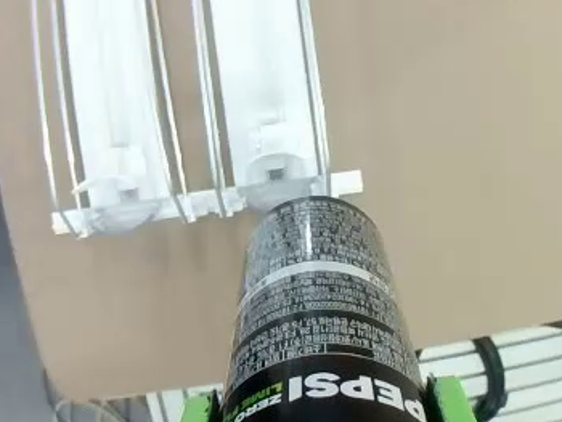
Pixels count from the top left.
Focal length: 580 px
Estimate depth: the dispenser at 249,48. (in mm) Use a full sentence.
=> Measured from the camera, the dispenser at 249,48 is 432 millimeters away.
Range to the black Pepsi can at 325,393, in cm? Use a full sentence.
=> Relative to the camera, the black Pepsi can at 325,393 sits at a depth of 11.4 centimeters.
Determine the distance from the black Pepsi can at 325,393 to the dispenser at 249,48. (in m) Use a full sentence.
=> Measured point to point, the black Pepsi can at 325,393 and the dispenser at 249,48 are 0.357 meters apart.
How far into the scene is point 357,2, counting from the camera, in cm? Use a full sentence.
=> Point 357,2 lies at roughly 43.6 centimeters from the camera.
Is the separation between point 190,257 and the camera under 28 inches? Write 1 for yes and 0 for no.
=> 1
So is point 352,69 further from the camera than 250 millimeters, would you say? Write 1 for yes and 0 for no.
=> 1
